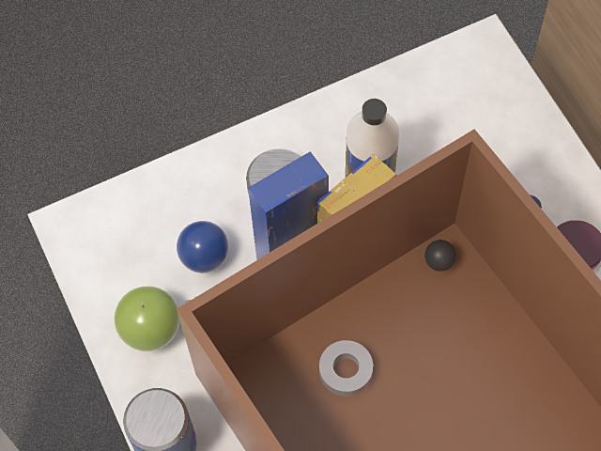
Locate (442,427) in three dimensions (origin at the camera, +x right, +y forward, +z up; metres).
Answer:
(0.172, 1.511, -0.244)

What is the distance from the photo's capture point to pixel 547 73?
76.72 inches

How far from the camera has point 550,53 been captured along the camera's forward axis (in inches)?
74.97

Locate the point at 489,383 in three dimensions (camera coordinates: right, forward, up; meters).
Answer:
(0.232, 1.534, -0.194)

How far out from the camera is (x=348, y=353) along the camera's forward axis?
1.534m

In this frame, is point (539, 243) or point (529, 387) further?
point (529, 387)

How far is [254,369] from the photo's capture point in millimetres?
1547

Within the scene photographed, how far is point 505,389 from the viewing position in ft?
5.020

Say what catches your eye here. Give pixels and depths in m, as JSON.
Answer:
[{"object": "box", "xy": [286, 203], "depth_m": 1.430}]

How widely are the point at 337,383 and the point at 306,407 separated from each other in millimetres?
48

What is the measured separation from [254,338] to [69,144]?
4.252 feet

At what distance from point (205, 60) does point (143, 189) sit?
3.860 feet

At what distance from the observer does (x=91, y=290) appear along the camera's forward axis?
160.0 cm

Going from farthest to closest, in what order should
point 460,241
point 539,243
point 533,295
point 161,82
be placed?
point 161,82
point 460,241
point 533,295
point 539,243

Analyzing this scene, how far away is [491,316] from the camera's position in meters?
1.572

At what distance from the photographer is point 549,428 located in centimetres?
150.8

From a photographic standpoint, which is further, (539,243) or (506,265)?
(506,265)

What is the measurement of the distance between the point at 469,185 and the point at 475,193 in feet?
0.043
